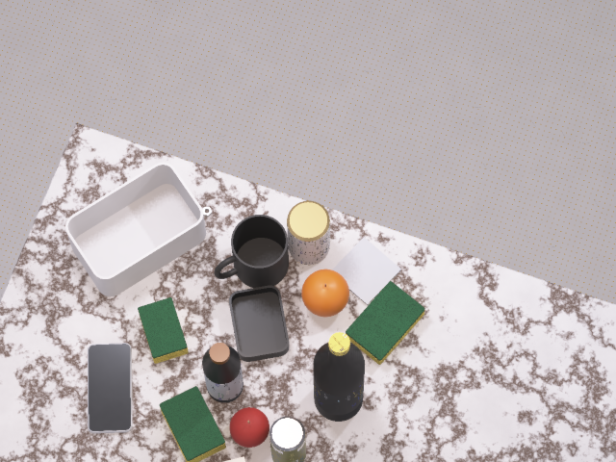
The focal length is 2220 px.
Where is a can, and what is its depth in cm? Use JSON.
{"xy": [308, 232], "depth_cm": 338.5}
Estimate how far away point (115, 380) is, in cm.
342.8
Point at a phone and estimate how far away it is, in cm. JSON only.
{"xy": [110, 388], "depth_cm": 342.4}
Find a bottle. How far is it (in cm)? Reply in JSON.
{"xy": [339, 378], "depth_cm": 321.8}
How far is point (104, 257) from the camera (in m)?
3.500
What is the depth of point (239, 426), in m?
3.356
